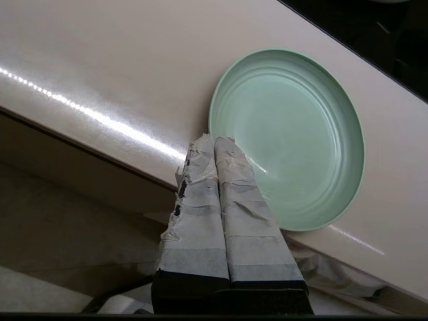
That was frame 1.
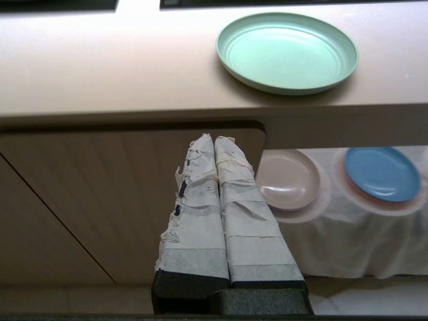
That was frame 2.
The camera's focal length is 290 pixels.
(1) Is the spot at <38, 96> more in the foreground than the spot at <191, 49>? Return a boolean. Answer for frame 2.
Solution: true
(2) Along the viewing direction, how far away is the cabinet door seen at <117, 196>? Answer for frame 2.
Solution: It's roughly 52.1 cm from the lens.
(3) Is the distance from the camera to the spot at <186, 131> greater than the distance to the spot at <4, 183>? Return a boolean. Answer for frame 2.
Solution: false
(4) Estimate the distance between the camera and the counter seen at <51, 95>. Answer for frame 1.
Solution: Approximately 24.4 cm.
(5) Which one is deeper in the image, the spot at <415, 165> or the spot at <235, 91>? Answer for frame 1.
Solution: The spot at <415, 165> is more distant.
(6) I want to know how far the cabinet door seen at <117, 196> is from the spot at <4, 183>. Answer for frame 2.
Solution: Around 19.8 cm, point to point.
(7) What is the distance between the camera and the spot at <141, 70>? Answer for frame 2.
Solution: It's about 42.8 cm away.
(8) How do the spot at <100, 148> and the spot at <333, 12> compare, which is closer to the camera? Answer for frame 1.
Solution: Closer: the spot at <100, 148>
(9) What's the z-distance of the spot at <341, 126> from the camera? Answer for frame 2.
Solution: About 42.2 cm.
